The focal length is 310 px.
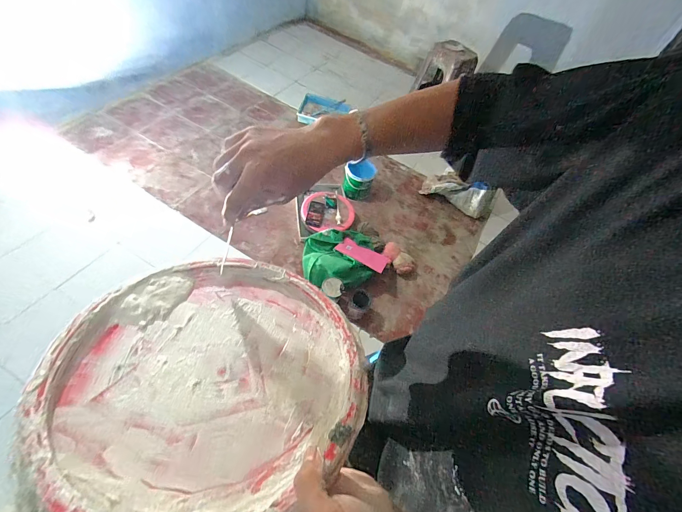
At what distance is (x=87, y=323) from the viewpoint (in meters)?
0.321

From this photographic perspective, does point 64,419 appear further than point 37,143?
No

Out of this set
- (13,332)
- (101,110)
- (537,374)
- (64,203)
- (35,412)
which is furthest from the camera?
(101,110)

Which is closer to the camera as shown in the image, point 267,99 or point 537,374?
point 537,374

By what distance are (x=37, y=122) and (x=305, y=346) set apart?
82.20 inches

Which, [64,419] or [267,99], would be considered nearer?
[64,419]

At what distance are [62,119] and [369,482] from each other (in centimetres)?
229.7

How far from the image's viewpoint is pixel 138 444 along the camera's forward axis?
268 mm

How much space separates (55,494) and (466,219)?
2.134 metres

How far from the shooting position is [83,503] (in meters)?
0.221

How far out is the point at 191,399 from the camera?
303mm

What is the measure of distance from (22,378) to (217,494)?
1419 millimetres

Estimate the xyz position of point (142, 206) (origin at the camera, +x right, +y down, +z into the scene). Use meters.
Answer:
(-1.077, -0.266, 1.697)

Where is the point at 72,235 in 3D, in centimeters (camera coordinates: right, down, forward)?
(-129.5, -9.9, 151.2)

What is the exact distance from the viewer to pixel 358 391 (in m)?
0.331

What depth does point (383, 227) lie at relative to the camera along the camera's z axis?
188.2cm

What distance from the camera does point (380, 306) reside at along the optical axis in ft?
5.180

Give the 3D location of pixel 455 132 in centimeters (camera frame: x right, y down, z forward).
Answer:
(14.1, -15.3, 38.7)

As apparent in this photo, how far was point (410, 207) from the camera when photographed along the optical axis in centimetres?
202.4

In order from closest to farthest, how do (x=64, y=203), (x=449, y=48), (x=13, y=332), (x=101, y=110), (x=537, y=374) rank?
(x=537, y=374) → (x=13, y=332) → (x=64, y=203) → (x=101, y=110) → (x=449, y=48)

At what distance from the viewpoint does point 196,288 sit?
0.402 metres

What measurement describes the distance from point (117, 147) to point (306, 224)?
126.0cm

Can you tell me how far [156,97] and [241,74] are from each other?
0.683 m
